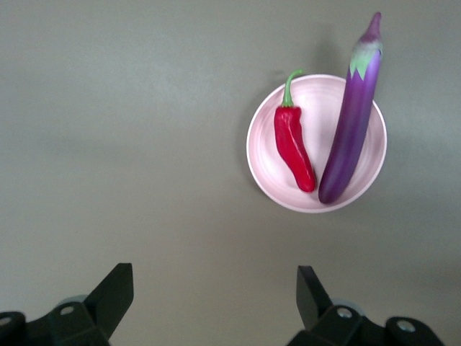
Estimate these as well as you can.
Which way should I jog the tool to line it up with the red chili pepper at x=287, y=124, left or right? That's right.
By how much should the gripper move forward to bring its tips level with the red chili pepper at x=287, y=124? Something like 0.228 metres.
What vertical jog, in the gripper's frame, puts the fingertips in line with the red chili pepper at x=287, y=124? Move 0.113 metres up.
